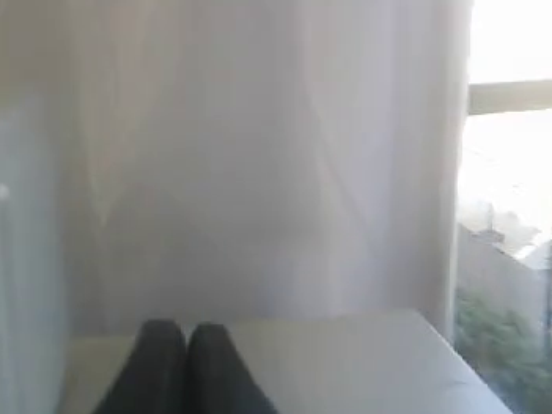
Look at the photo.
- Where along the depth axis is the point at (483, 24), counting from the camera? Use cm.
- 87.7 centimeters
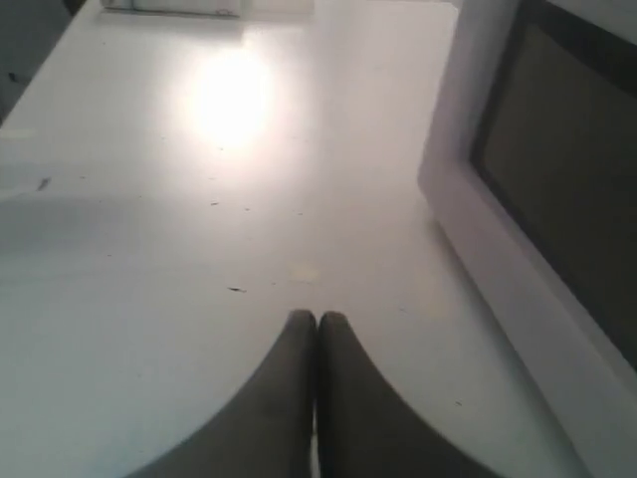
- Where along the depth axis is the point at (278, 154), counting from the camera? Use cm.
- 52.0 centimeters
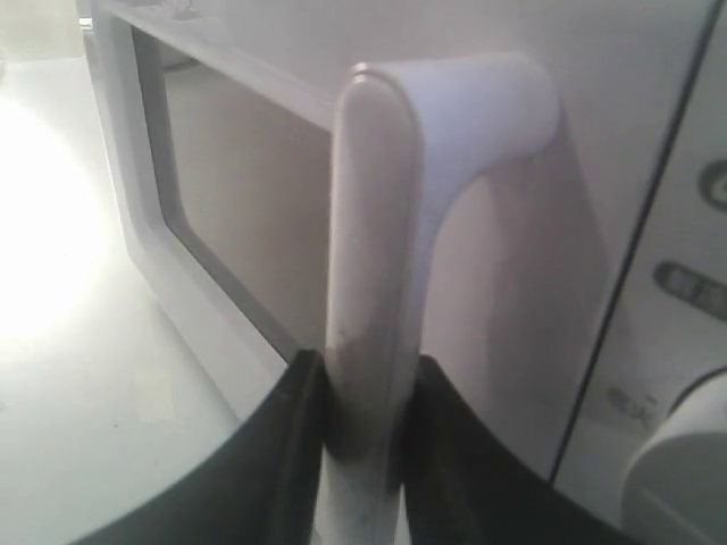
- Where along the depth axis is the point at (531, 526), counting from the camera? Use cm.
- 6.2 centimeters
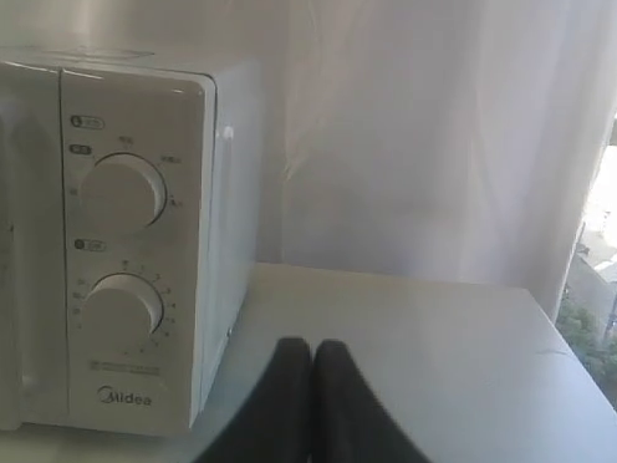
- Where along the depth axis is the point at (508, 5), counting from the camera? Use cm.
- 72.4 centimeters
